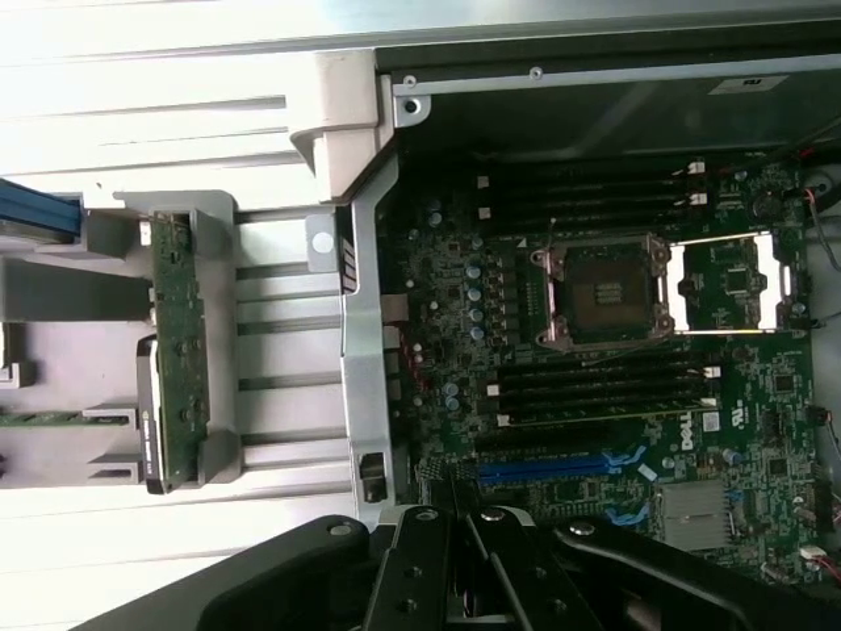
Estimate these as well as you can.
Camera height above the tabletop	36.9 centimeters
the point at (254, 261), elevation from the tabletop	0.0 centimeters
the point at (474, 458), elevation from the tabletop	1.6 centimeters
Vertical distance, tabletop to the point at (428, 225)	1.8 centimeters
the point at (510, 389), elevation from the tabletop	2.4 centimeters
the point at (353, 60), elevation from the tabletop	16.8 centimeters
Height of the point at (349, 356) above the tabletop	16.7 centimeters
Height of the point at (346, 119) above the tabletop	16.7 centimeters
